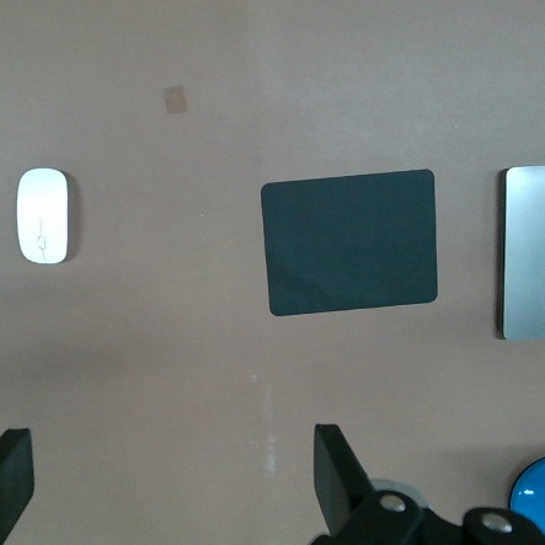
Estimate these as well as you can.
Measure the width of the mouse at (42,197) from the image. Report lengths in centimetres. approximately 6.0cm
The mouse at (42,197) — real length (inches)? approximately 4.4in
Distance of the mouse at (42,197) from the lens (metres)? approximately 0.554m
